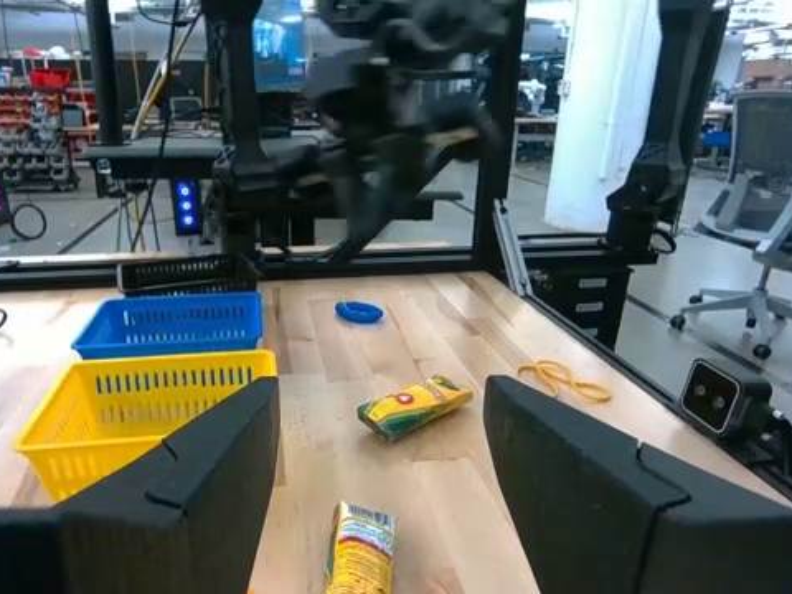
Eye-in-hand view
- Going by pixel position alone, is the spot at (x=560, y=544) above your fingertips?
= no
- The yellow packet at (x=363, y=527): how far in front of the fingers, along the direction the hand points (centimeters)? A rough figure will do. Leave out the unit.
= 13
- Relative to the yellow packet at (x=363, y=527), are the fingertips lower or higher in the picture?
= higher
